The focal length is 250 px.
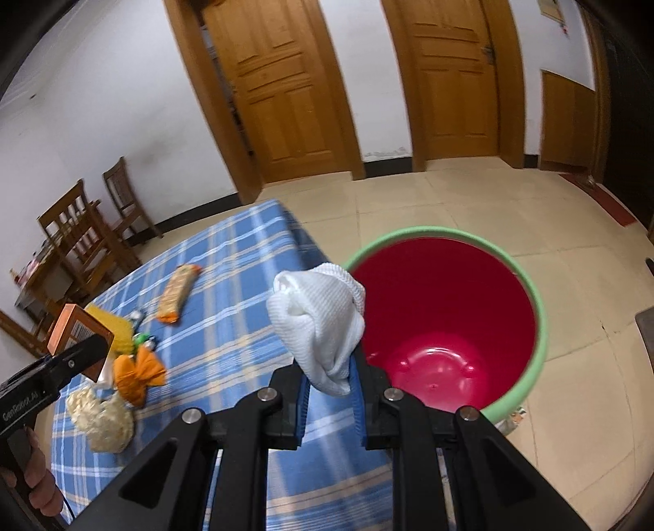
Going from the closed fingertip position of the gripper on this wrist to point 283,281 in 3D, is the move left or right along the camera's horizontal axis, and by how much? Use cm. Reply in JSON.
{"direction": "left", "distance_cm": 1.8}

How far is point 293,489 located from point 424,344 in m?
0.370

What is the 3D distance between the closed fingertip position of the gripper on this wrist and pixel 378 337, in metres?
0.293

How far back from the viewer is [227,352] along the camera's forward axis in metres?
0.222

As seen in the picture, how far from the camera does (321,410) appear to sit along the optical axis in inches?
6.49

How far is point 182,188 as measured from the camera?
1.778 meters

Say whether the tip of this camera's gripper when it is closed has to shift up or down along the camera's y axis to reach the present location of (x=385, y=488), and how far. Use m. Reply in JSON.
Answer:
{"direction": "down", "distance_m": 0.091}

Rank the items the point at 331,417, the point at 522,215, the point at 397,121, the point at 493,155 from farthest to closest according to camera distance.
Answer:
the point at 493,155 > the point at 397,121 > the point at 522,215 > the point at 331,417

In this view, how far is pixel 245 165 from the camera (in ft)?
5.899

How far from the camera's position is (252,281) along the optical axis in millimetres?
288

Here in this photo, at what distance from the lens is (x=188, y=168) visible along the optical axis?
1.653m

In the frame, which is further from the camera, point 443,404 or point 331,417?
point 443,404

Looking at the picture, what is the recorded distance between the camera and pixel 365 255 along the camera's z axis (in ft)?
1.018

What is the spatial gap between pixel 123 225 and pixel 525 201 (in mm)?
3005

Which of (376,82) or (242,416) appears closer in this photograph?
(242,416)

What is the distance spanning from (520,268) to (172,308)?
41.0cm

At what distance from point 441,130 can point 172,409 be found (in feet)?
7.112

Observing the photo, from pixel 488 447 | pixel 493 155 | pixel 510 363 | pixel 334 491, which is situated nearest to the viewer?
pixel 488 447

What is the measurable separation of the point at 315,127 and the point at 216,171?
84.3 centimetres

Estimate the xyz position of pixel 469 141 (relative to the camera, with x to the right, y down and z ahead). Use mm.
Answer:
(1168, -1176, 1581)

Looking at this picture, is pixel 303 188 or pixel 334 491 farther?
pixel 303 188

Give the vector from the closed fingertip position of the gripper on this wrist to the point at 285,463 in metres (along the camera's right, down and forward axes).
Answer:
(-0.031, 0.089, 0.012)

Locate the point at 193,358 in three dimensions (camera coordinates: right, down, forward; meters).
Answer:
(-0.140, 0.078, 0.228)

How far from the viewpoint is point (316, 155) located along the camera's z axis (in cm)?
182.9

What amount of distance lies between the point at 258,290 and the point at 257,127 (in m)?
1.990

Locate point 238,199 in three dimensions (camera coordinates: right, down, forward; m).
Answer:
(-0.727, -0.688, 1.883)

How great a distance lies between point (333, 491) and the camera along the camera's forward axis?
0.395 feet
